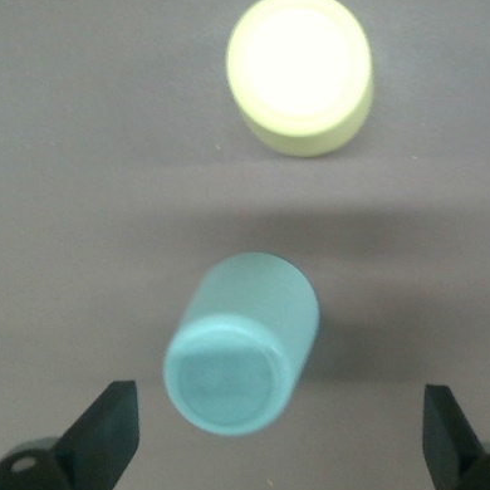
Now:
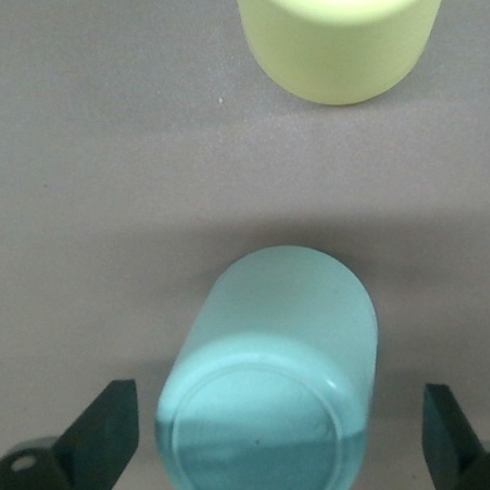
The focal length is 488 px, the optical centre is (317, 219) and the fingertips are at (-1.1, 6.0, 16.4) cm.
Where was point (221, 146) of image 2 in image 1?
[216, 179]
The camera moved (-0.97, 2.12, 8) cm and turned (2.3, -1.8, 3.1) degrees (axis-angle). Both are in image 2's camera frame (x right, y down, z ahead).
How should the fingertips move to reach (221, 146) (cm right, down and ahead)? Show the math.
Same point in image 1: (216, 179)
Lens distortion: small
Without the rotation = (216, 179) rotated by (-2.3, 1.8, -3.1) degrees = (231, 204)
Disparity in y = 204 - 146 = 58 px
Pixels from centre = 204 - 219 = -15 px
Depth = (focal length × move down - pixels from centre × move ahead) / disparity = (488 × 2.12 - (-15) × 8) / 58 = (1034.56 - (-120)) / 58 = 1154.56 / 58 = 19.9 cm
Right of the camera = (x - centre x) × depth / focal length = (221 - 317) × 19.9 / 488 = -3.9 cm
Down from the camera = (y - centre y) × depth / focal length = (146 - 219) × 19.9 / 488 = -3.0 cm
Offset = (right, down, depth) - fingertips = (-3.9, -3.0, 19.9) - (-1.1, 6.0, 16.4) = (-2.8, -9.0, 3.5) cm
Between the fingers? no
